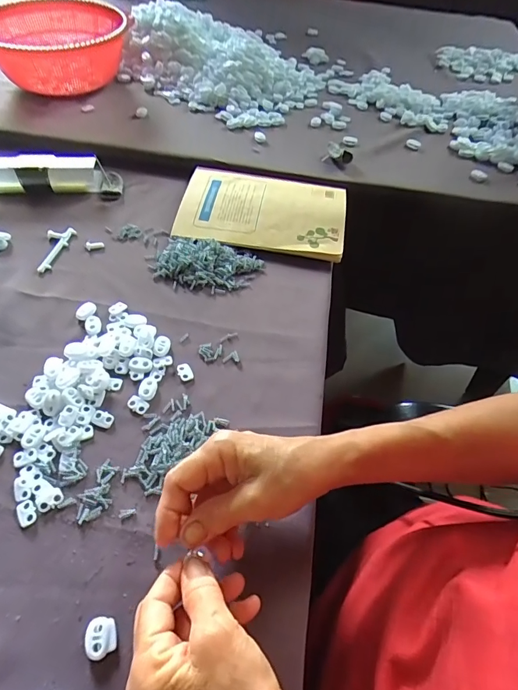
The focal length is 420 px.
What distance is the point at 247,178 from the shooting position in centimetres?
57.7

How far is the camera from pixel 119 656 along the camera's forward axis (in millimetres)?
271

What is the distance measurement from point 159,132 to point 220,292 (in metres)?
0.363

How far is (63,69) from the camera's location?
0.722 meters

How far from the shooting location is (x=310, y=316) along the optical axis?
0.461 meters

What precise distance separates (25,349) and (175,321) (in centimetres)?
14.6

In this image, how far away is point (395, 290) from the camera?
793 millimetres

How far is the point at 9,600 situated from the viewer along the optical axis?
0.940 ft

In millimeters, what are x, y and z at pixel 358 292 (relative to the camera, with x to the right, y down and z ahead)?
(191, -100, 814)

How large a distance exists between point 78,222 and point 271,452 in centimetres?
41.7

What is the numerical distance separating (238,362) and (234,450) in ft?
0.505

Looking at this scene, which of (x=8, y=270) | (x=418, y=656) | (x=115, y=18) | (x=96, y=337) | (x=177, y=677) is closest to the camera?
(x=177, y=677)

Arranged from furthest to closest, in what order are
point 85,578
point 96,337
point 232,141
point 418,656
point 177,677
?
point 232,141 > point 96,337 > point 85,578 > point 418,656 > point 177,677

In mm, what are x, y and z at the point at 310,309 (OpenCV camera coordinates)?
(57, -39, 467)

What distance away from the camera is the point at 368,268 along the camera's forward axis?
29.78 inches

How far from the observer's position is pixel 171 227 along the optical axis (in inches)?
20.84

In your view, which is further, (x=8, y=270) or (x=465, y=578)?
(x=8, y=270)

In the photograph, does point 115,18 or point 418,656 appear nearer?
point 418,656

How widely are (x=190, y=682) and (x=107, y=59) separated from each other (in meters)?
0.871

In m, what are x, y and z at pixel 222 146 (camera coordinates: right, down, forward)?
(-0.054, -0.294, 0.628)

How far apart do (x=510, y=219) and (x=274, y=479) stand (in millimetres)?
556

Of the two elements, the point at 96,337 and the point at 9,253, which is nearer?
the point at 96,337

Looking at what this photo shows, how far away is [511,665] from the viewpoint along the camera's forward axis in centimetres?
21.3
